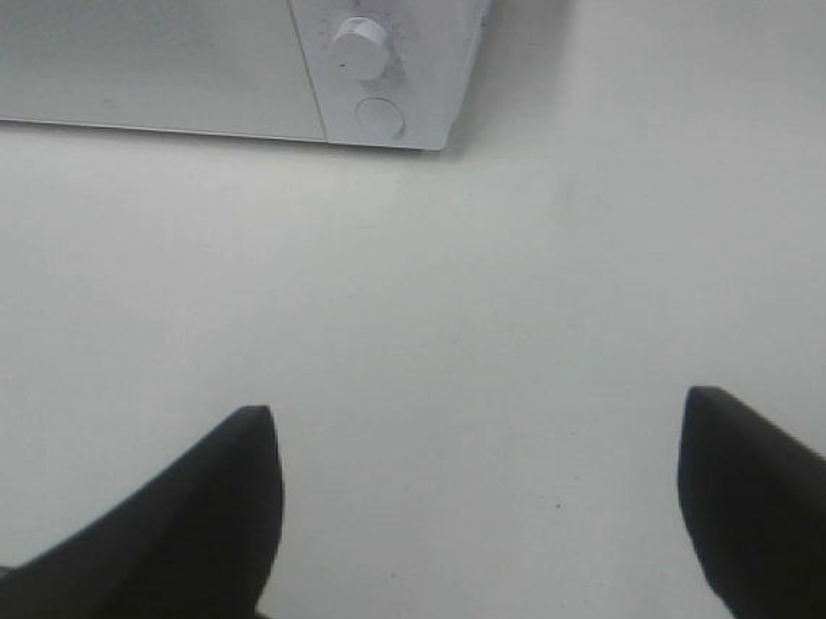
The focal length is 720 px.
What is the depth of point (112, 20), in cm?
50.7
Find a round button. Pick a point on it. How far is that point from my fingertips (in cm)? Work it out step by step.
Where the fingertips would meet: at (464, 447), depth ≈ 12.0 cm
Round button: at (362, 48), depth ≈ 46.4 cm
Ahead = object depth - fingertip depth = 46.4 - 12.0 = 34.4 cm
Right of the fingertips ≈ -6.5 cm
Down from the fingertips ≈ -16.6 cm
Total distance = √(ahead² + right² + down²) = √(34.4² + (-6.5)² + (-16.6)²) = 38.7 cm
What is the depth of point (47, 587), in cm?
6.4
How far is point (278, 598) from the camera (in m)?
0.352
